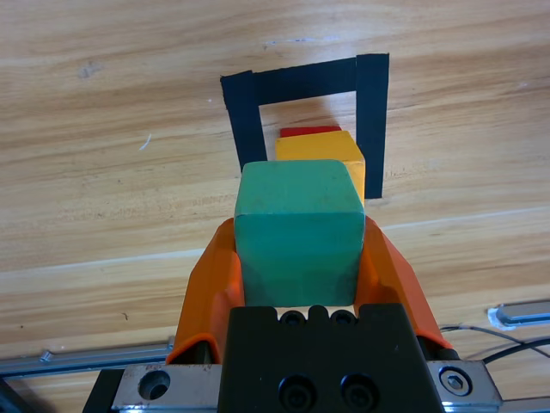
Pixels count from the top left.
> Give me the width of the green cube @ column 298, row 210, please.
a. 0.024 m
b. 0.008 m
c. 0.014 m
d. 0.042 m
d
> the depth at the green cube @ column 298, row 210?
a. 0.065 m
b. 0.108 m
b
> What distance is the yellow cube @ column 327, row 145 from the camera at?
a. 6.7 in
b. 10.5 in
a
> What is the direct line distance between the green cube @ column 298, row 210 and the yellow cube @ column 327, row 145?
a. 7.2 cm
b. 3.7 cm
a
